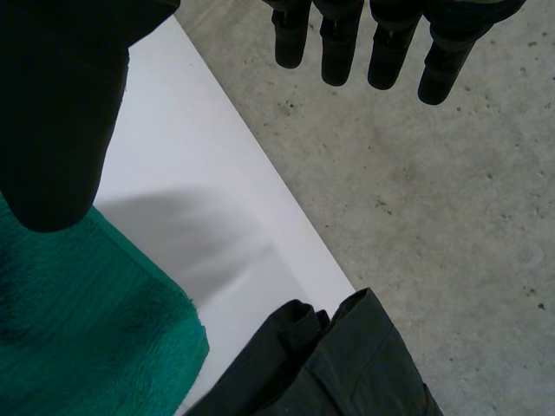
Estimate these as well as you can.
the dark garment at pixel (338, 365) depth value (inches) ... 8.4
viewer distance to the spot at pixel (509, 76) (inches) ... 17.1
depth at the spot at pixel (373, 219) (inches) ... 20.3
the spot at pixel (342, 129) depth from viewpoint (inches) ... 20.1
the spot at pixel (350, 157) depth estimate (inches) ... 20.2
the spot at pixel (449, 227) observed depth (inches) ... 19.0
